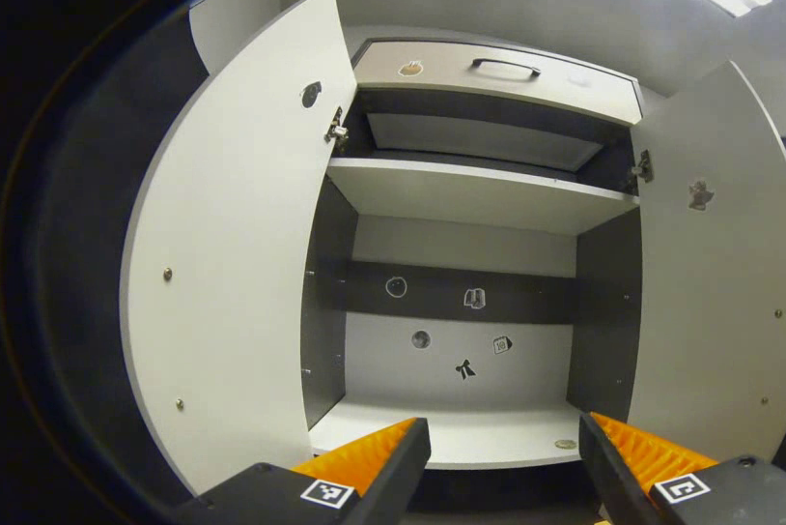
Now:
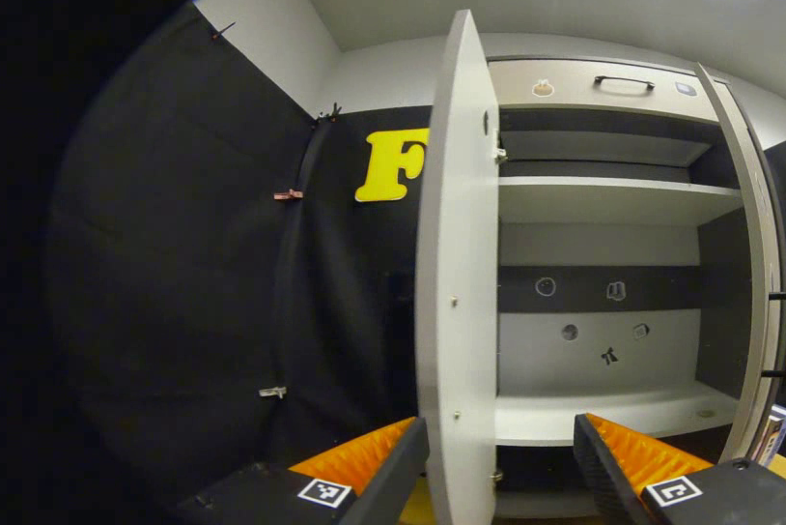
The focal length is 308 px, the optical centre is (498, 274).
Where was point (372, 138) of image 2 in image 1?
hidden
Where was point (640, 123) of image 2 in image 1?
[524, 113]
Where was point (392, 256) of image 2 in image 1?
hidden
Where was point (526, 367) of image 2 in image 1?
[370, 374]
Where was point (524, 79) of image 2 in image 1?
[392, 59]
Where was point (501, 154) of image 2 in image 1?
[339, 132]
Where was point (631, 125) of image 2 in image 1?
[512, 115]
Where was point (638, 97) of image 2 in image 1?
[521, 83]
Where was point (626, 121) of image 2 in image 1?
[507, 110]
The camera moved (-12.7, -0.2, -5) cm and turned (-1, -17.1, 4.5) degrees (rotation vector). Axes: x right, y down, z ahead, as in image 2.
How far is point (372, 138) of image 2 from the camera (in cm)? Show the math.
Same point in image 1: hidden, so can't triangulate
Estimated depth: about 95.9 cm
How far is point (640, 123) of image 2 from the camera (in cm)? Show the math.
Same point in image 1: (524, 113)
Lens distortion: too large to triangulate
Estimated depth: about 47.0 cm
